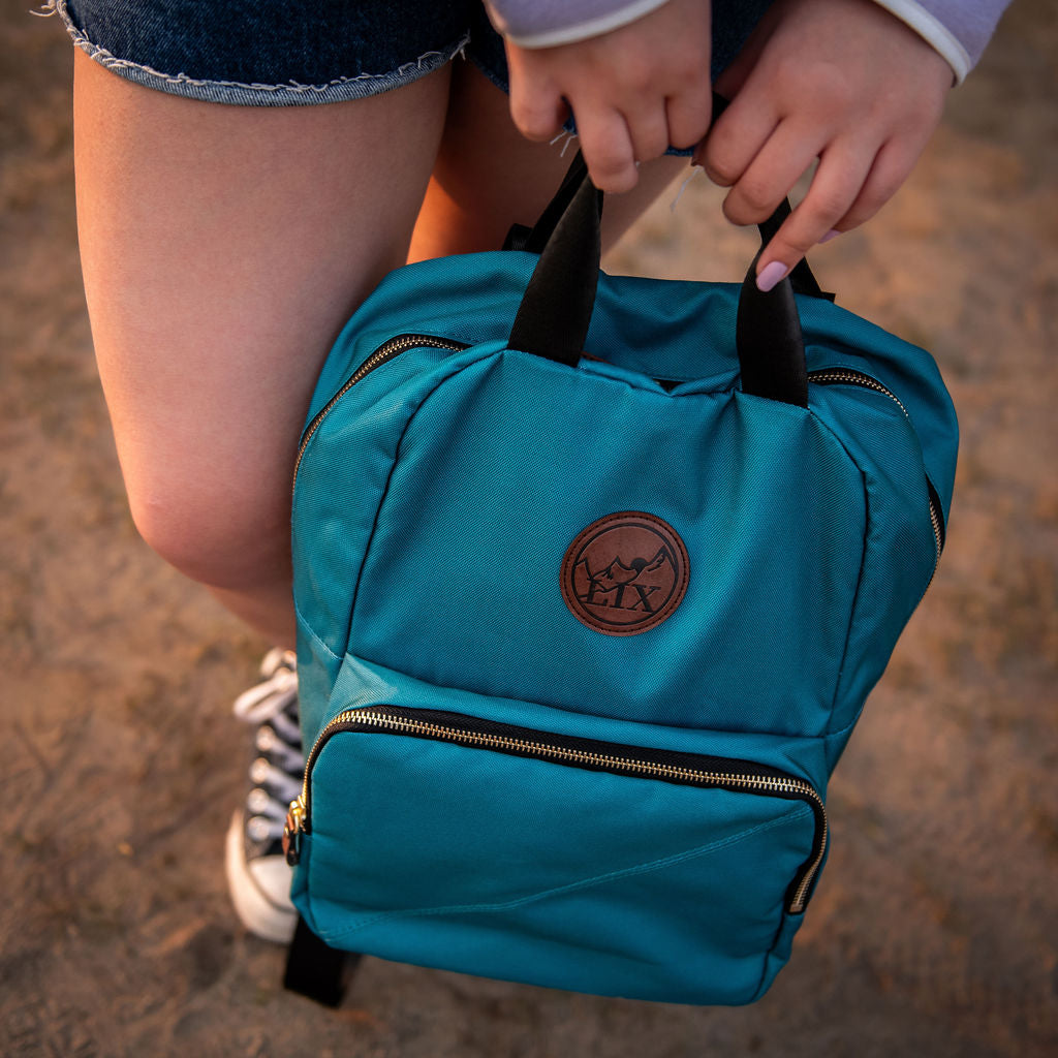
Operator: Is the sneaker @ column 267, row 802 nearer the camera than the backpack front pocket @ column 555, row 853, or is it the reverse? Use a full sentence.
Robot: In the depth comparison of the sneaker @ column 267, row 802 and the backpack front pocket @ column 555, row 853, the closer one is the backpack front pocket.
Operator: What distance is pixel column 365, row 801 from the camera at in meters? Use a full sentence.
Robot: Pixel column 365, row 801 appears at a camera distance of 0.648 meters.
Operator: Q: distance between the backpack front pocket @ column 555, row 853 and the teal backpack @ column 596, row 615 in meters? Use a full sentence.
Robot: Between the backpack front pocket @ column 555, row 853 and the teal backpack @ column 596, row 615, the distance is 0.121 meters.
